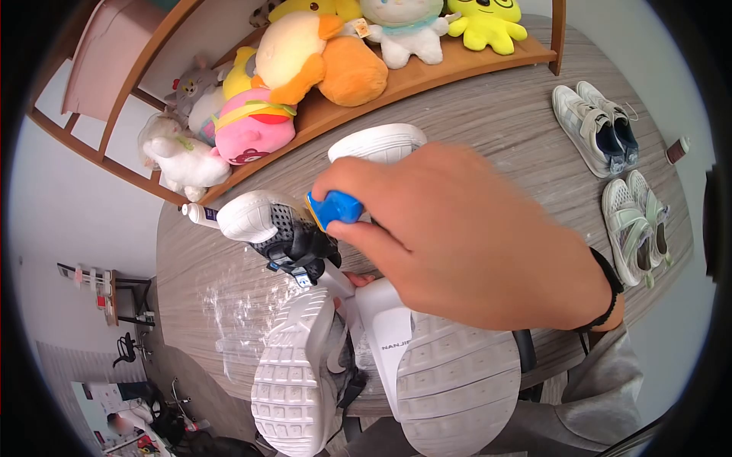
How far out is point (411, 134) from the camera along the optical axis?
0.499 ft

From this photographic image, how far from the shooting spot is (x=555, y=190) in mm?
282

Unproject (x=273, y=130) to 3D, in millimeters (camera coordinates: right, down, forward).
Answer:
(-163, -164, 362)

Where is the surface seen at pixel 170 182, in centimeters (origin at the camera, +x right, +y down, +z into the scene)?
(-50.9, -10.8, 44.0)

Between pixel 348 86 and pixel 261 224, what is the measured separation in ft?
0.819

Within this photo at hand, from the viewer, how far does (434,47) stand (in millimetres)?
325

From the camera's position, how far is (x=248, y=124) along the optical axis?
337 millimetres

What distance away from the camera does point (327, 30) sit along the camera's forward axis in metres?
0.282

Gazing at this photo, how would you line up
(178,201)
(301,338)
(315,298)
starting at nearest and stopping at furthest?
(301,338) → (315,298) → (178,201)

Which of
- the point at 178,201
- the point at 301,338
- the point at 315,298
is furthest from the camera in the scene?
the point at 178,201

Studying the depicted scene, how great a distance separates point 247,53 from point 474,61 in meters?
0.484

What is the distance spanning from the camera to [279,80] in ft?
1.056

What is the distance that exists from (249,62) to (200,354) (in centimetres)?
80.9

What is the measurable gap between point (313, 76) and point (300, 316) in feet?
1.073

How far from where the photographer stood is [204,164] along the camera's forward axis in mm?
384

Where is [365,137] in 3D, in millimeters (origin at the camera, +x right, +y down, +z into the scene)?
(-1, -56, 143)

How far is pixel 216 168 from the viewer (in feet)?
1.328

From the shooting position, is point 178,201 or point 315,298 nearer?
point 315,298

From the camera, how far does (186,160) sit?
0.363 metres

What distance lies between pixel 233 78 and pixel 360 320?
1.823ft

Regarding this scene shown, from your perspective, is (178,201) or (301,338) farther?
(178,201)

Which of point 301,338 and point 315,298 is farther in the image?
point 315,298

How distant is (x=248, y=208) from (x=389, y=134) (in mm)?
124
